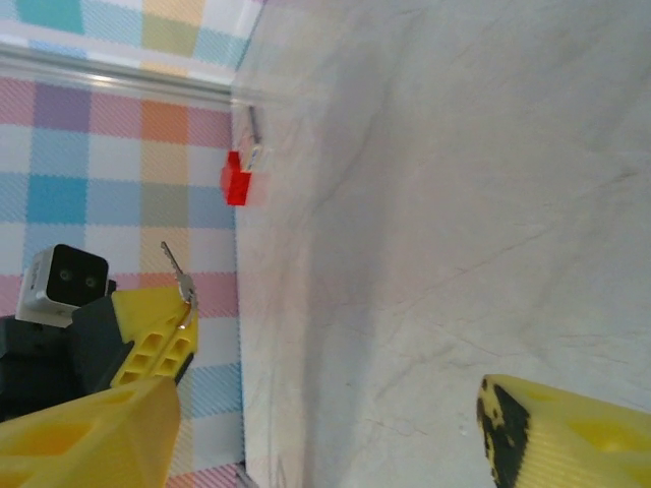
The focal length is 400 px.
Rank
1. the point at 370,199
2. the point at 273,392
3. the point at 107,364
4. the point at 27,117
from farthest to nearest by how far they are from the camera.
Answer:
the point at 27,117
the point at 273,392
the point at 370,199
the point at 107,364

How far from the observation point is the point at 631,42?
0.517ft

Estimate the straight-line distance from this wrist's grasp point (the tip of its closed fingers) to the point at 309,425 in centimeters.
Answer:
37.3

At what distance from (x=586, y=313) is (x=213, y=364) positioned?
0.673 meters

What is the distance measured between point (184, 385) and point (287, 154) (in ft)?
1.521

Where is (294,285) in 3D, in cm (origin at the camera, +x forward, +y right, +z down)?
(47.4, -3.1, 4.7)

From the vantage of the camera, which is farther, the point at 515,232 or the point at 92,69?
the point at 92,69

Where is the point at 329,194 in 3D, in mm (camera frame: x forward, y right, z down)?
(395, 8, -50)

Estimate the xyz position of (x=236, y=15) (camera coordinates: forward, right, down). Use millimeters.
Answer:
(651, -138, -377)

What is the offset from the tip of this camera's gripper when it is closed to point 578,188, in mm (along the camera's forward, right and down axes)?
(82, 112, -60)

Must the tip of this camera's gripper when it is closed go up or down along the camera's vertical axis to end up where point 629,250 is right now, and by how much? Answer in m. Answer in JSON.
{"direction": "up", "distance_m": 0.033}

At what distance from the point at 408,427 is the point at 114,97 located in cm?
78.4

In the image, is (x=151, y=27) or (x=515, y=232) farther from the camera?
(x=151, y=27)

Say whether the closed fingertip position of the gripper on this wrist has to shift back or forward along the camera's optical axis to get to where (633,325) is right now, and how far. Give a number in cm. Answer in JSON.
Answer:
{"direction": "forward", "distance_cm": 6.2}

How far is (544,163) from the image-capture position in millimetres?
190

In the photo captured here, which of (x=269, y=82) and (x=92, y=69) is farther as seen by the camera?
(x=92, y=69)

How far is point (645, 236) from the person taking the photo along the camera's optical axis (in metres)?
0.152

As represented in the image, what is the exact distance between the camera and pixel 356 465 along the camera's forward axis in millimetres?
340

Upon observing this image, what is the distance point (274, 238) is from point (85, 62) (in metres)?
0.527

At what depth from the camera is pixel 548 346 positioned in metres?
0.186

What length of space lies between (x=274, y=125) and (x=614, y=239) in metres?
0.457

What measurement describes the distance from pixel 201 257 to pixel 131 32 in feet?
1.340

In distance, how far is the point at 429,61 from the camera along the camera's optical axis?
0.263 m

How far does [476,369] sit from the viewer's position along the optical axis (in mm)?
225

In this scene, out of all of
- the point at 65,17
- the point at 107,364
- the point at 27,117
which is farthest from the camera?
the point at 27,117

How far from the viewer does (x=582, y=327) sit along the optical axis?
173 millimetres

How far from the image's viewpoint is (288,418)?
1.595ft
